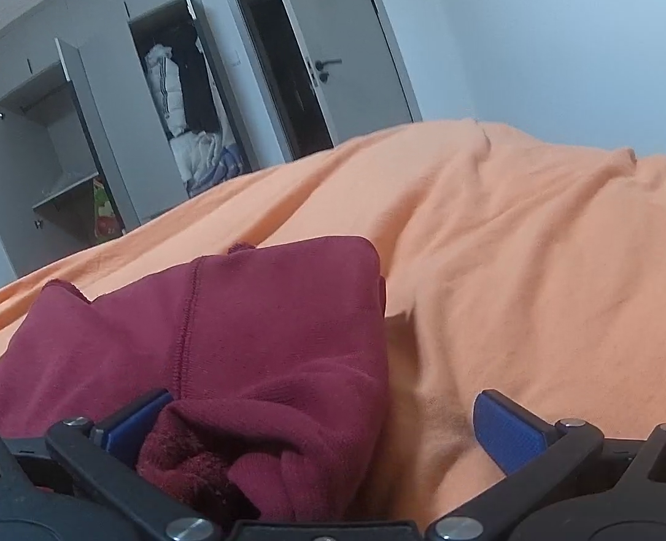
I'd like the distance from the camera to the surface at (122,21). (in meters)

2.396 m.

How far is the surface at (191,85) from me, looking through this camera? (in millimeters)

2706 mm.

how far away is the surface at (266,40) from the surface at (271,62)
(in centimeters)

15.3 cm.

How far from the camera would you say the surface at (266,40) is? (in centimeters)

268.4 cm.

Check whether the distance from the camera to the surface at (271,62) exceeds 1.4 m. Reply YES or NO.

YES.

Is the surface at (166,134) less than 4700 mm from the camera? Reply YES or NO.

YES.

